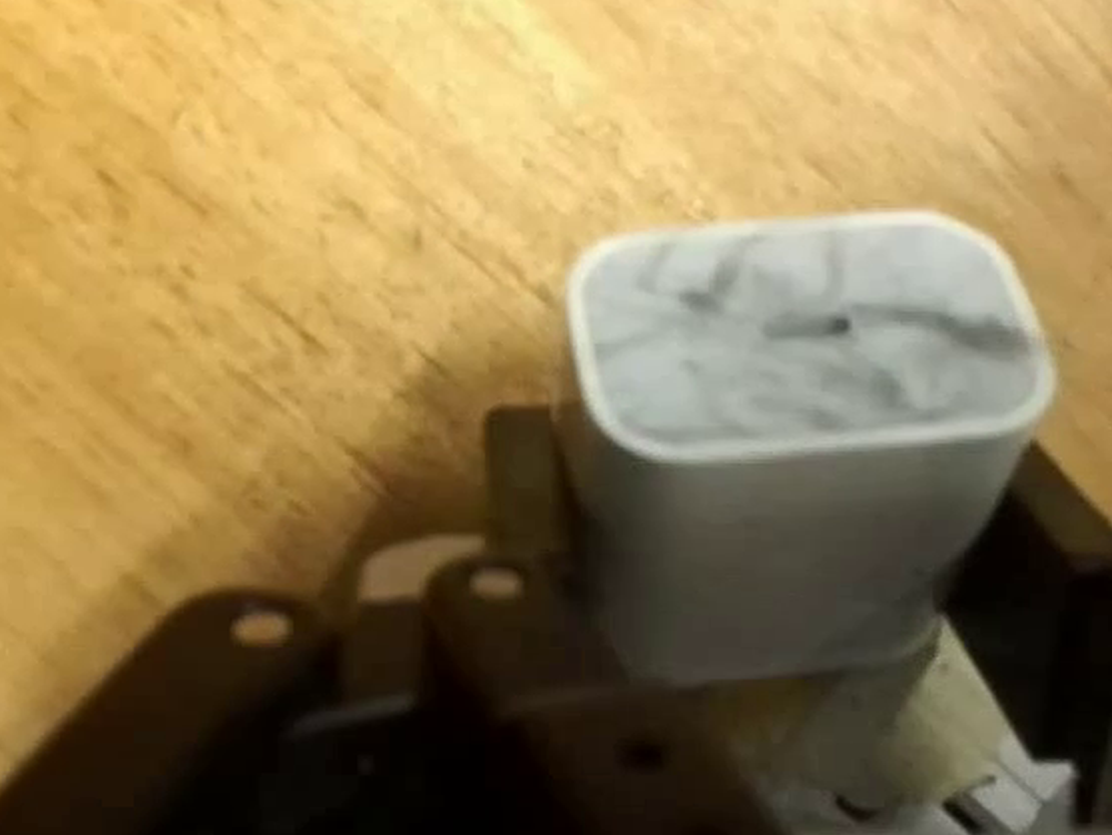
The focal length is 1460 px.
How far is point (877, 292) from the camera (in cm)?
13.3
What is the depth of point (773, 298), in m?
0.133
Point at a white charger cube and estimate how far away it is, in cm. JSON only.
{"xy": [813, 376], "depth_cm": 12.8}
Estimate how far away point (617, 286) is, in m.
0.136
